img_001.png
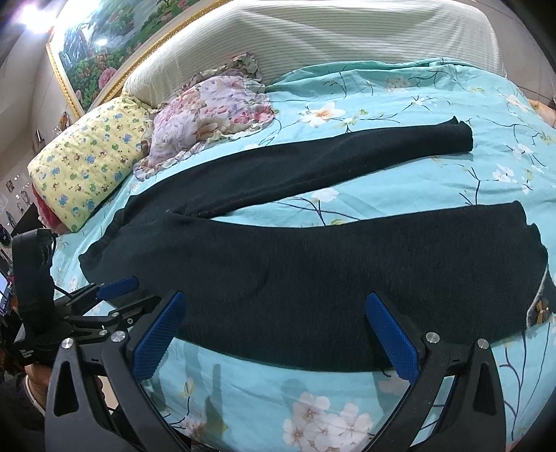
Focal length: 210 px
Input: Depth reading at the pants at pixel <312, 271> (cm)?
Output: 16.5
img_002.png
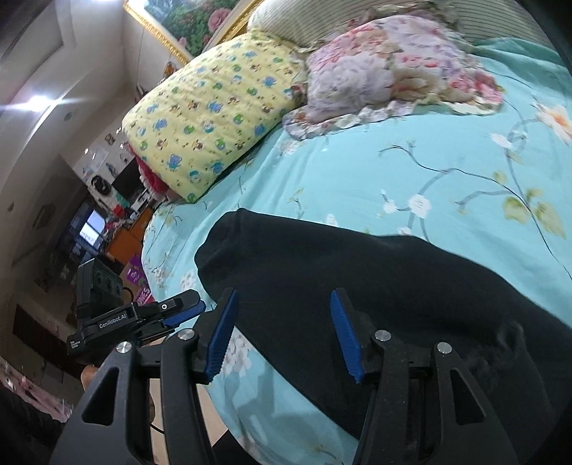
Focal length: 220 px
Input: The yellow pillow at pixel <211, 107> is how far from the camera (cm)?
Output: 44.9
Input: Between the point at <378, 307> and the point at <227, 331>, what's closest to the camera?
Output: point at <227, 331>
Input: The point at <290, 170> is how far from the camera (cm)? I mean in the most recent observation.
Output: 40.0
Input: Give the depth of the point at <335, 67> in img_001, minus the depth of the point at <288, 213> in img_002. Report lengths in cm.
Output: 11.5
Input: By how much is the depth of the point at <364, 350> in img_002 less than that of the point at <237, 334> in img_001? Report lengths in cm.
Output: 8.5
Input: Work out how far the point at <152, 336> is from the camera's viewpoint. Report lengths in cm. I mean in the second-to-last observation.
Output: 7.0
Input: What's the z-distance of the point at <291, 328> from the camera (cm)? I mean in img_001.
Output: 14.2
